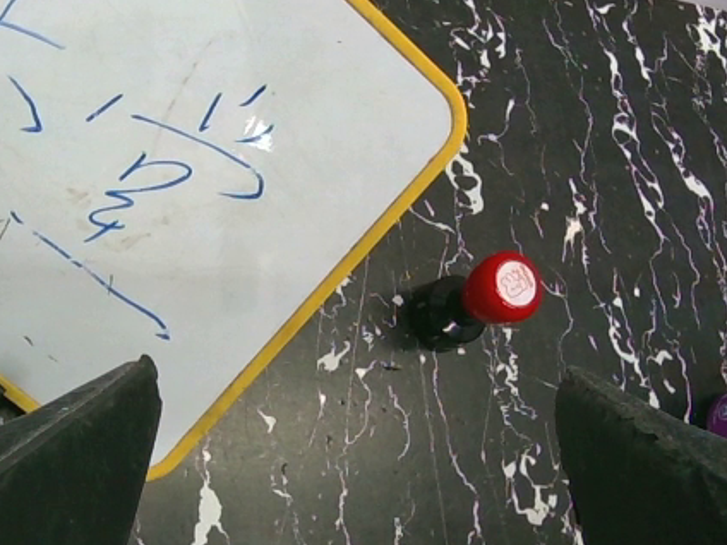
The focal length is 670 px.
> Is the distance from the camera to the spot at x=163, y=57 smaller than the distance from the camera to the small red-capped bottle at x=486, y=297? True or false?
true
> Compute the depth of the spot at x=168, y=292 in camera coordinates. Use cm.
The depth is 26.5 centimeters.
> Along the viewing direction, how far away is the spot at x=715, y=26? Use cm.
Roughly 59.4 centimeters from the viewpoint.
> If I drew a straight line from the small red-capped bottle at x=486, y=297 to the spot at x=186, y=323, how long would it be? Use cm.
My estimate is 14.2 centimeters.
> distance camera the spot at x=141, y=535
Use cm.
It's about 29.5 centimeters away.
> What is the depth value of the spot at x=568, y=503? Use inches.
15.5 inches from the camera.
